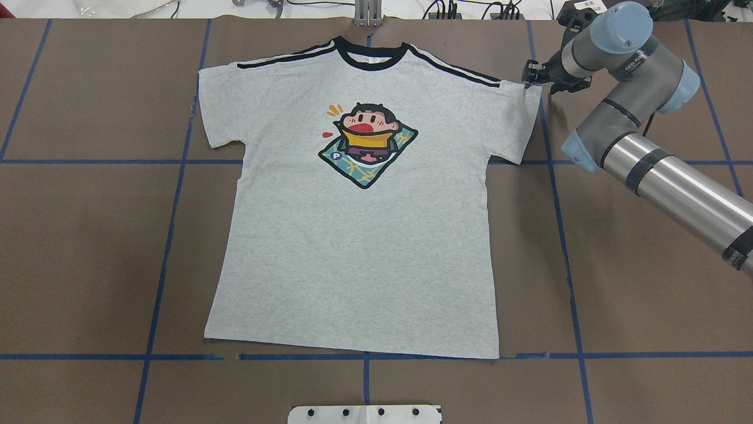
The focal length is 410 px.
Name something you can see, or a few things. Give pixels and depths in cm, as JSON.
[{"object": "aluminium frame post", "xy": [367, 12], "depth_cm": 99.0}]
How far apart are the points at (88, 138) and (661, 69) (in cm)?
111.5
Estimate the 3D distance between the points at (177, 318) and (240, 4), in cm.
90.7
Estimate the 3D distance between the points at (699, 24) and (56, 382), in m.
1.620
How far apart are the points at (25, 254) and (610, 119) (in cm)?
111.8
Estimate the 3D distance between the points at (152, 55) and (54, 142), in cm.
29.3
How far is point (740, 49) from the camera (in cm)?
102.6
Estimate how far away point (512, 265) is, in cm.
82.2
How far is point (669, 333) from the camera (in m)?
0.785
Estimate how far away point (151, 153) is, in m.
0.900
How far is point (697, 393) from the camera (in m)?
0.744
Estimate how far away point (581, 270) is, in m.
0.819
